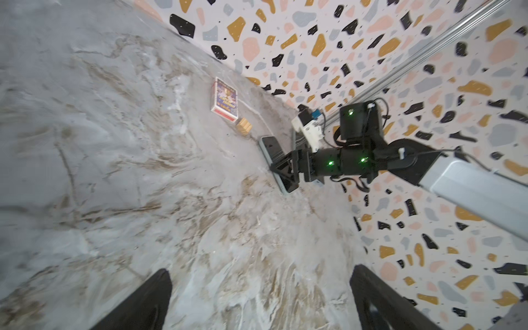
To line up with the small wooden block, the gripper must shift left.
Along where the gripper points, the separation between its tips and the small wooden block is 371 millimeters.
